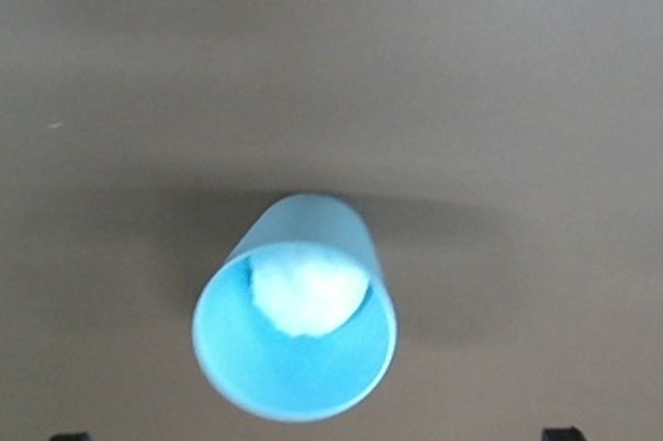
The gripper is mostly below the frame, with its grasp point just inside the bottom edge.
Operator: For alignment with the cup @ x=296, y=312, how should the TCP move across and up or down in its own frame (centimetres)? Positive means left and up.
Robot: +2.1, -2.9
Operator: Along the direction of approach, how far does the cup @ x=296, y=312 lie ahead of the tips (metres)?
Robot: 0.181
